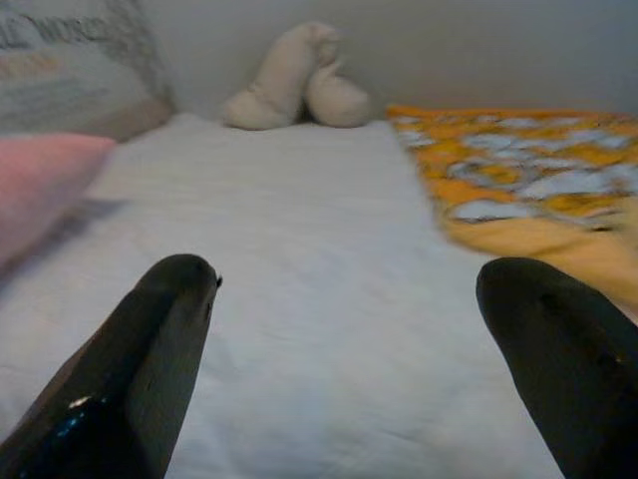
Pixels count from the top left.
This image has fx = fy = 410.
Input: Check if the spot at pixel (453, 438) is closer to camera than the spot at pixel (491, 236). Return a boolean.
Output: True
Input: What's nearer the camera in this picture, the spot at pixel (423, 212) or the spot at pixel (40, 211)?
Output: spot at pixel (40, 211)
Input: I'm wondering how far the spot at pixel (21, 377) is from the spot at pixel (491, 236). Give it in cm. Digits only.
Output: 55.6
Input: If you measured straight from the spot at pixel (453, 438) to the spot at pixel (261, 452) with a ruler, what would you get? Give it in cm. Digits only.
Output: 15.6
